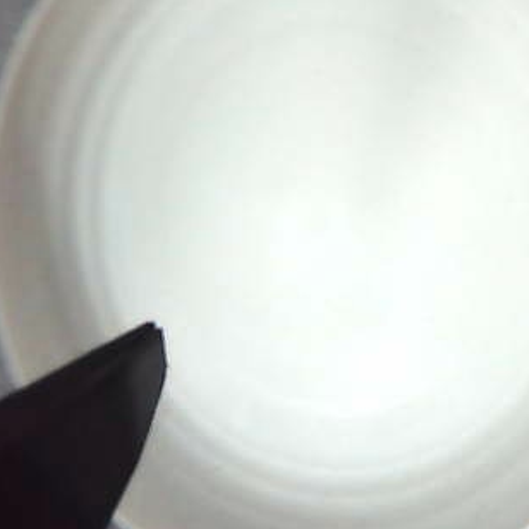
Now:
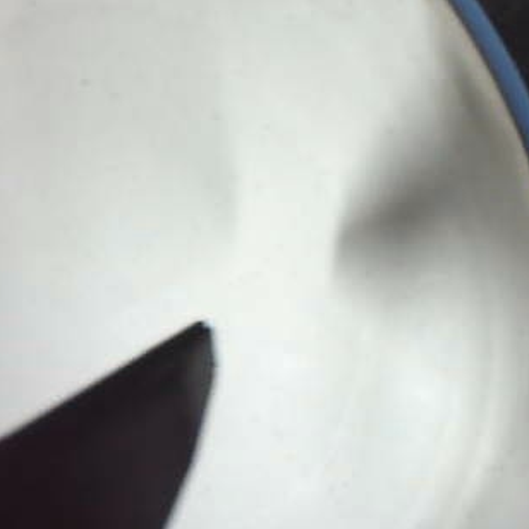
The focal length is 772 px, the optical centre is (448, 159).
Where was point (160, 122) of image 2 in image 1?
[358, 103]
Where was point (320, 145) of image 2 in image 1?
[478, 115]
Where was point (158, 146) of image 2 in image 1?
[355, 120]
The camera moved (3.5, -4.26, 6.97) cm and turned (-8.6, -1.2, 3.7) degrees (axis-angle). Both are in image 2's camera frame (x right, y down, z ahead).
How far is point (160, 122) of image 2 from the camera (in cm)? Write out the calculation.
In image 1: (358, 103)
Lens distortion: small
Corrected for the turn = (358, 103) rotated by (8.6, 1.2, -3.7) degrees = (365, -10)
Shift in x = 365 - 160 = 205 px
Pixels from centre = 365 - 448 = -83 px
Depth = (focal length * move right - pixels from centre * move ahead) / shift = (772 * 3.5 - (-83) * 6.97) / 205 = (2702 - (-578.51)) / 205 = 3280.51 / 205 = 16.0 cm
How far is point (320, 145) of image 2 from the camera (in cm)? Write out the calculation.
In image 1: (478, 115)
Lens distortion: small
Corrected for the turn = (478, 115) rotated by (8.6, 1.2, -3.7) degrees = (488, -6)
Shift in x = 488 - 320 = 168 px
Pixels from centre = 488 - 448 = 40 px
Depth = (focal length * move right - pixels from centre * move ahead) / shift = (772 * 3.5 - 40 * 6.97) / 168 = (2702 - 278.8) / 168 = 2423.2 / 168 = 14.4 cm
